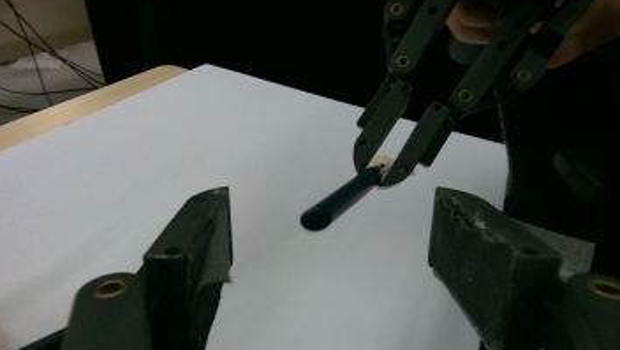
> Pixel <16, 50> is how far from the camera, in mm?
1448 millimetres
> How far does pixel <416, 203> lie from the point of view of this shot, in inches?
15.7 inches
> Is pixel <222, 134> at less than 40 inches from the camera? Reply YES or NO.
YES
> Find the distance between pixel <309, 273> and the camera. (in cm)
31.0 centimetres
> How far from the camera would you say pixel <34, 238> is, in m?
0.312 metres
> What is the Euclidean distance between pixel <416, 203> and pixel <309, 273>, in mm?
150 millimetres
